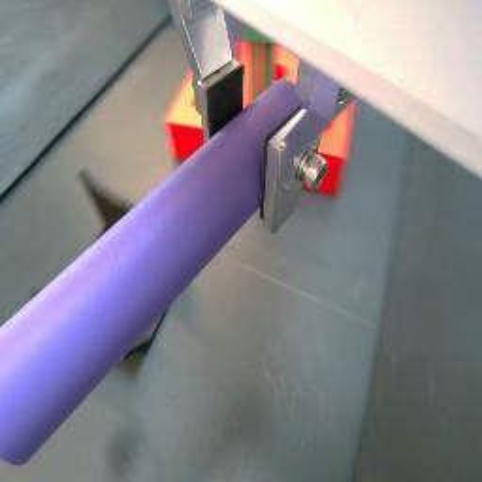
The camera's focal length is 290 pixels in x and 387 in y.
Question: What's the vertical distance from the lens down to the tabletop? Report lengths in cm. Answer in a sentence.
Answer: It's 28.3 cm up.

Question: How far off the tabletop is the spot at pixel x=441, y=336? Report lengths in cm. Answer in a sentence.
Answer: Its height is 4.9 cm.

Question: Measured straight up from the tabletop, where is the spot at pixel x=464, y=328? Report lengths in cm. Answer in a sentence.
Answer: It's 6.1 cm up.

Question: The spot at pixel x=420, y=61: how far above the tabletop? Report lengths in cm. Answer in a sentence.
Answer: Its height is 25.5 cm.

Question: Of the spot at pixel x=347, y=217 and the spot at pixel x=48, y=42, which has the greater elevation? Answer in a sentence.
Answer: It's the spot at pixel x=48, y=42.

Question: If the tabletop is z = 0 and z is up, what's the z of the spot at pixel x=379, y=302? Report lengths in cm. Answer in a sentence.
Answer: Its height is 0.0 cm.

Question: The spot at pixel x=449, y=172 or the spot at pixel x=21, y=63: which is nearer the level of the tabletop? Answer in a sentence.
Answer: The spot at pixel x=449, y=172 is lower.

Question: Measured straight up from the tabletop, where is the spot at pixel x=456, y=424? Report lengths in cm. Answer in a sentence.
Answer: Its height is 6.0 cm.

